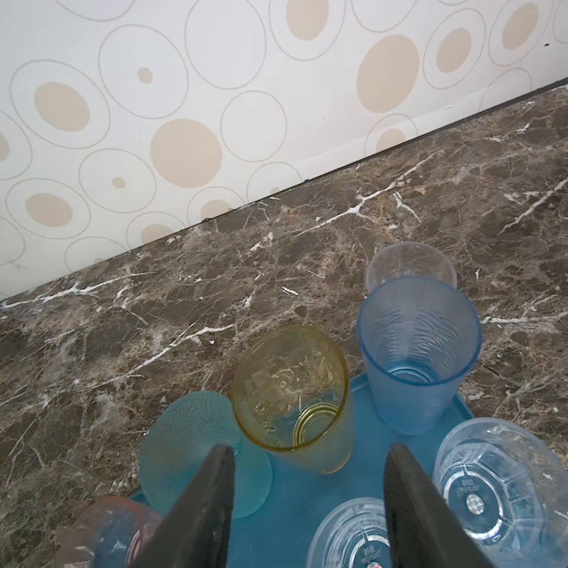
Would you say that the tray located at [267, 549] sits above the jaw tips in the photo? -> no
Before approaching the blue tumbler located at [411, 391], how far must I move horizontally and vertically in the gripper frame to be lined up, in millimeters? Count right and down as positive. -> 69, 70
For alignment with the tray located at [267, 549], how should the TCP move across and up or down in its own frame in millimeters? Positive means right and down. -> -34, 245
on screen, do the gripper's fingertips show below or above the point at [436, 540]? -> above
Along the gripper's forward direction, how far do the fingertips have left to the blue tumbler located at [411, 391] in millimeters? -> 99
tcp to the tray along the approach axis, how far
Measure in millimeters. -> 101
